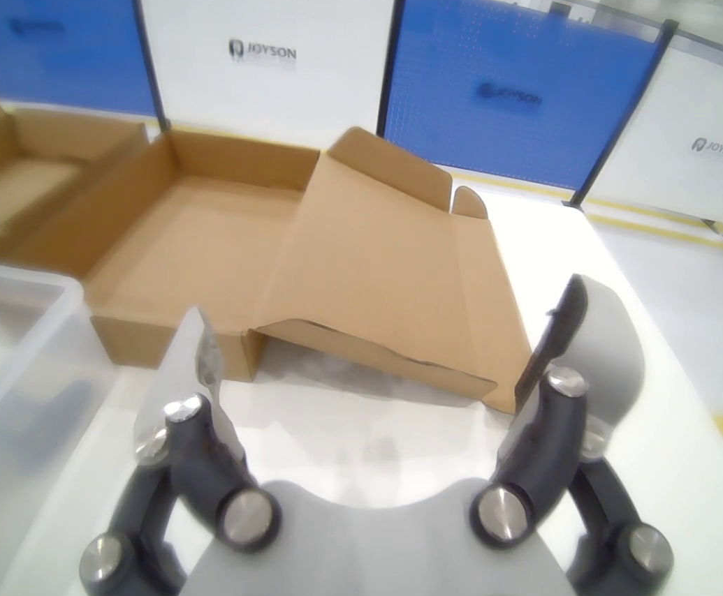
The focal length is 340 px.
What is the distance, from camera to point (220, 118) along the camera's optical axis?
7.599ft

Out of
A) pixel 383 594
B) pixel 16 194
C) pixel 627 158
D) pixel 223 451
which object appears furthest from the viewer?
pixel 627 158

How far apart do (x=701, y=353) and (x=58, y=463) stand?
2.42m

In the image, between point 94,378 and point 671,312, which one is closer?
point 94,378

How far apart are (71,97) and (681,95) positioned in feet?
13.56

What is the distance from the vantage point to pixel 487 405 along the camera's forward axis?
0.29 m

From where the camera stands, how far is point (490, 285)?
0.40m

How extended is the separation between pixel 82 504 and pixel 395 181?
1.497 ft

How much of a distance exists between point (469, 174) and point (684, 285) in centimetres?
160.6

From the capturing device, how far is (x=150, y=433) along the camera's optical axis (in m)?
0.08

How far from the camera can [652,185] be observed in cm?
232.4

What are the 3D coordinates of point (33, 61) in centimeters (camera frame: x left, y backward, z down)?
(221.2, -212.1, -158.6)

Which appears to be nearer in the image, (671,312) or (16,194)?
(16,194)

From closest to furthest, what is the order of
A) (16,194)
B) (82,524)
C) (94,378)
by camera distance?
(82,524) → (94,378) → (16,194)

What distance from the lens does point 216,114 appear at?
2.30m

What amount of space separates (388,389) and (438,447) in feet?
0.20

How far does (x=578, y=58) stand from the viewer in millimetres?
1790

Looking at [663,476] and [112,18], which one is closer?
[663,476]

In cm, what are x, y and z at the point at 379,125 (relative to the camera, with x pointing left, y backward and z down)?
(-10.7, -217.8, -114.5)

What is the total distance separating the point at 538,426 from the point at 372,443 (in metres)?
0.22

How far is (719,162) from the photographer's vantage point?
2.13 m

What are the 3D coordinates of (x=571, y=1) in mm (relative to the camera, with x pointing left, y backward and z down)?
(-1134, -1609, -1616)

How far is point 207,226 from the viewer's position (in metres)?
0.43
